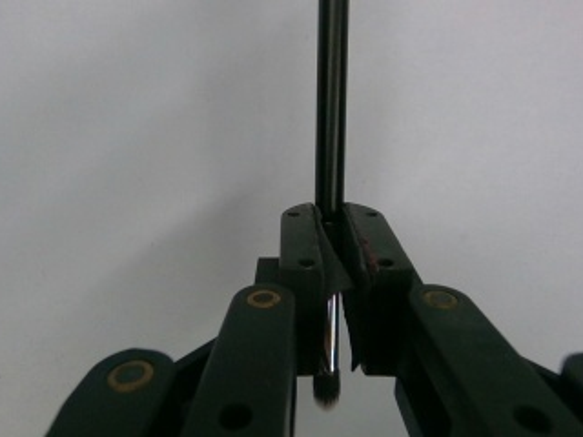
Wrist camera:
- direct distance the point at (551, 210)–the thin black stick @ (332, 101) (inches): 4.2
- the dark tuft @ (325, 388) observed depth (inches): 3.6
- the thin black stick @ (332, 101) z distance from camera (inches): 3.7
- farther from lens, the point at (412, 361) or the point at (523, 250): point at (523, 250)
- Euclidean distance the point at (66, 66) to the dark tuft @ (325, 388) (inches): 5.2
